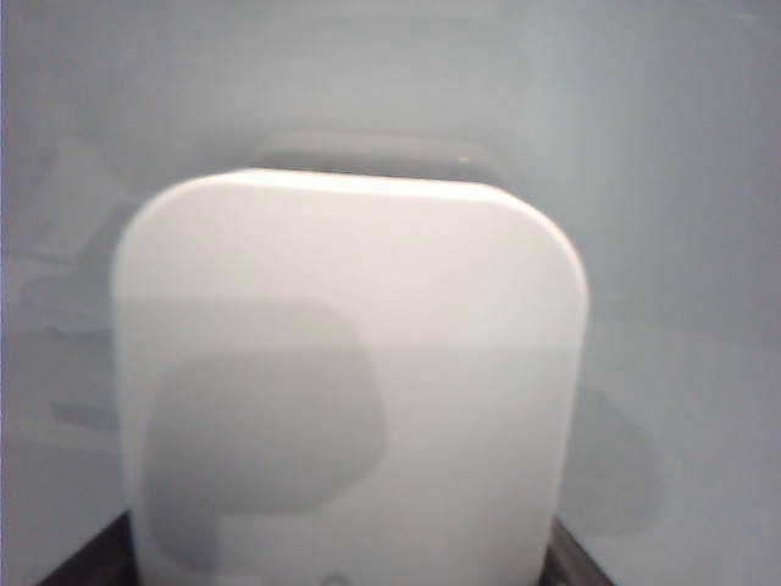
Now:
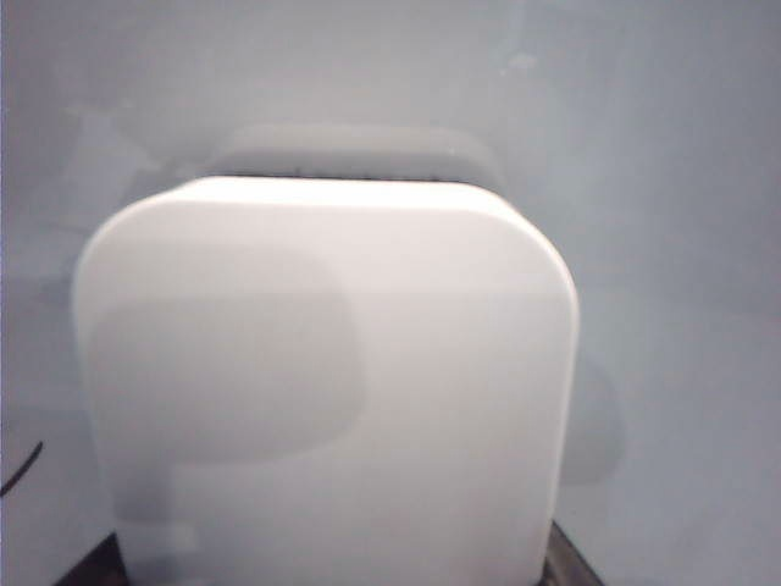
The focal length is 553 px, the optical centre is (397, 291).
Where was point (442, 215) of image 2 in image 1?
moved
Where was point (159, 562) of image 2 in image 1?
out of view
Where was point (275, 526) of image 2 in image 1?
out of view
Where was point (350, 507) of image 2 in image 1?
out of view
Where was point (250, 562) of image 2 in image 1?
out of view
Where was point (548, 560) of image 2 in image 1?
on the gripper
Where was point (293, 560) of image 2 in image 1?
out of view
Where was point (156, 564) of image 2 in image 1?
out of view
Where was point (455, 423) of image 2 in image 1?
out of view
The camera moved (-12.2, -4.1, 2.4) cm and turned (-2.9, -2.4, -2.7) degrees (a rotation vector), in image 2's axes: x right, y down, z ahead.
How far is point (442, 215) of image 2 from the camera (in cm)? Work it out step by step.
Match in image 1: it moved, so can't triangulate
Depth: about 7.0 cm
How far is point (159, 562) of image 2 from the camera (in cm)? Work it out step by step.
Match in image 1: out of view, so can't triangulate
Depth: about 8.5 cm
